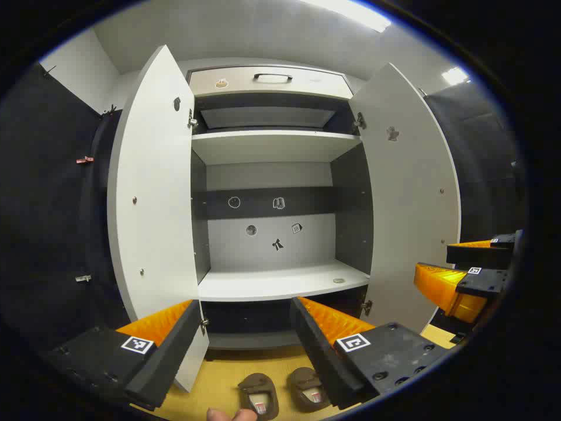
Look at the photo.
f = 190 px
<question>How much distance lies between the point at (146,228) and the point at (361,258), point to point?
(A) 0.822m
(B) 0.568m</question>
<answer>B</answer>
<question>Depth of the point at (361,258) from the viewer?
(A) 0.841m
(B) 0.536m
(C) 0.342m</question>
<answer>B</answer>
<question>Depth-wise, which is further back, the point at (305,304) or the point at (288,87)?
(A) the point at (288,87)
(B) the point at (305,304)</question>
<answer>A</answer>
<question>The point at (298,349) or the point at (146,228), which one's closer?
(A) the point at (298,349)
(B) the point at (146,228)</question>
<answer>B</answer>
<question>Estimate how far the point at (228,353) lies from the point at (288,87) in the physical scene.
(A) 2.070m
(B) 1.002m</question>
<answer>B</answer>
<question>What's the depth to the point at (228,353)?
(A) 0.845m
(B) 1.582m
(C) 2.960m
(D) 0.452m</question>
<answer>D</answer>
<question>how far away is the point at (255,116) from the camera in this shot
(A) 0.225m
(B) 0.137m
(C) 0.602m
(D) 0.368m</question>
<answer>C</answer>
